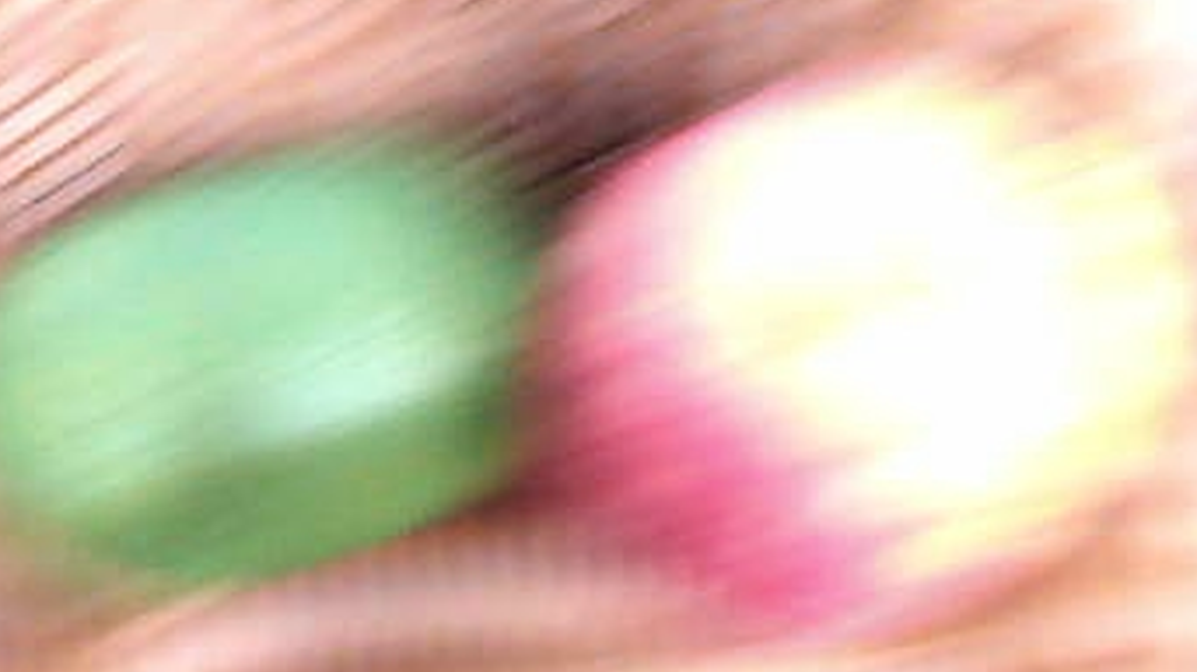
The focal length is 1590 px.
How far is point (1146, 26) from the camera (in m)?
0.210
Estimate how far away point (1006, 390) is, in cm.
18.8
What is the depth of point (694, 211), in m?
0.188
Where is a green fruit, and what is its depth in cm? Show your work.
Location: (243, 376)
Edge pixels: (208, 174), (296, 563)
Span in pixels = √((296 - 208)² + (563 - 174)²) = 399 px
Real span ≈ 5.3 cm
Depth = focal length × real span / span in pixels = 1590 × 5.3 / 399 = 21.1 cm
